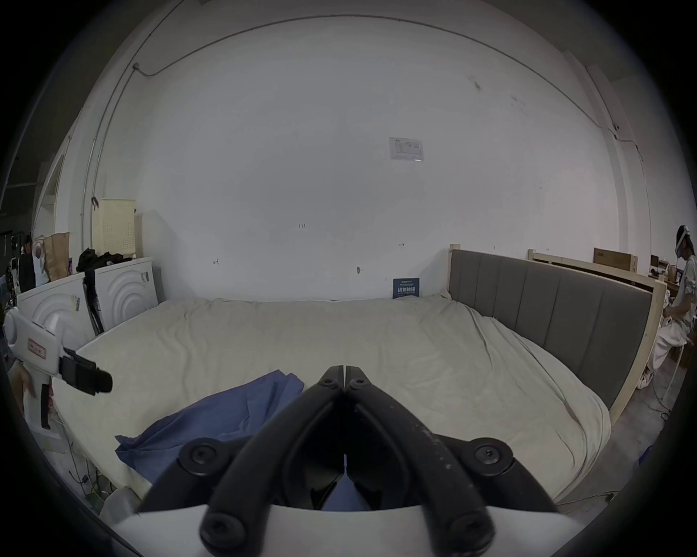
What's the distance to pixel (205, 201) from the camera position (cm)? Leave out the unit.
116.6
How far is pixel (512, 169) from where the picture was taken (cm)? Leave out the unit.
115.5
Tell me the distance from the camera to pixel (211, 157). In cm, please. Leave out the unit.
110.1
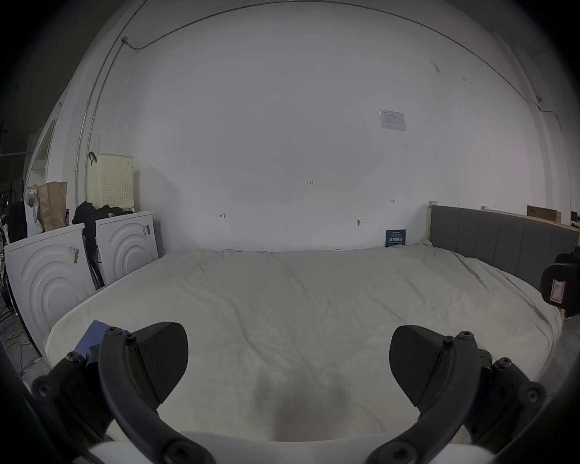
What's the distance to pixel (258, 104) from the camera position (cm)? Leave out the unit.
112.3
How far is pixel (258, 305) from where the picture was taken (cm)? Leave out the unit.
55.5
Tell me the distance from the camera to pixel (153, 209). In cm, please. Leave out the unit.
130.9
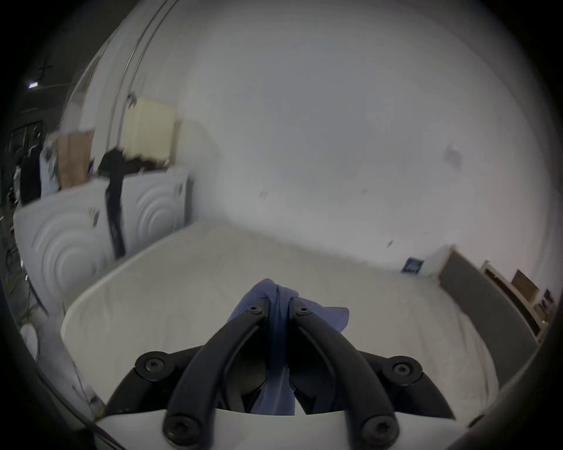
What's the distance to pixel (341, 270) from the camera position (cm)? Leave out the unit.
95.9
How far is pixel (320, 297) from where the picture was taken (cm)? Leave out the unit.
70.0
Tell me the distance from the camera to pixel (363, 252). In cm, please. Leave out the unit.
112.2
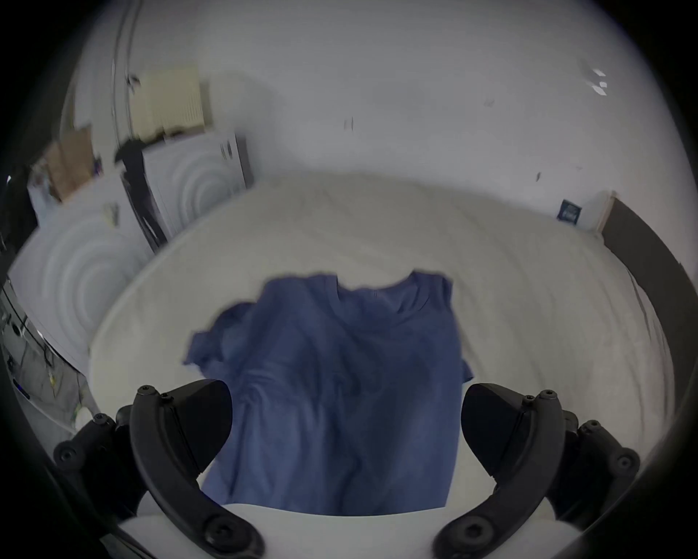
What's the distance to pixel (304, 279) from the camera position (cm)? Leave out the unit.
35.0
How far is pixel (493, 388) from where the picture was taken (cm)? Leave out the unit.
6.3
Tell me the distance from the camera to pixel (429, 393). In cm, please. Leave out the unit.
19.7
